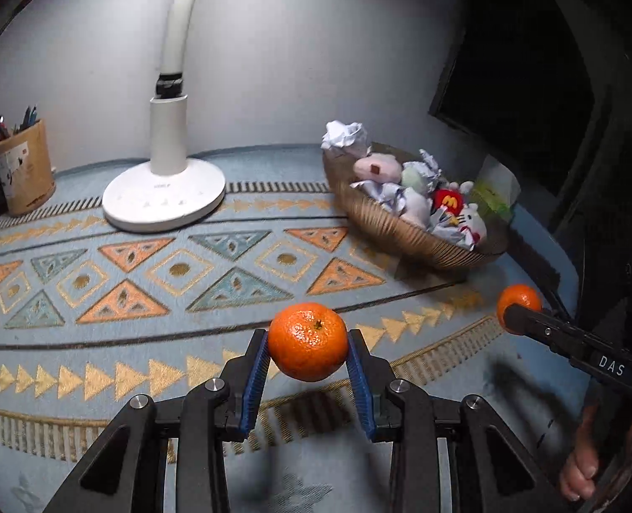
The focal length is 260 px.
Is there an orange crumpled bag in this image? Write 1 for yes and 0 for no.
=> 0
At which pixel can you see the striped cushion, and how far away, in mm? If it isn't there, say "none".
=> none
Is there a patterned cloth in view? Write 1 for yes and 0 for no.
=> 1
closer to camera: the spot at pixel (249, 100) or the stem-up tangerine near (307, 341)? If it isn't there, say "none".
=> The stem-up tangerine near (307, 341).
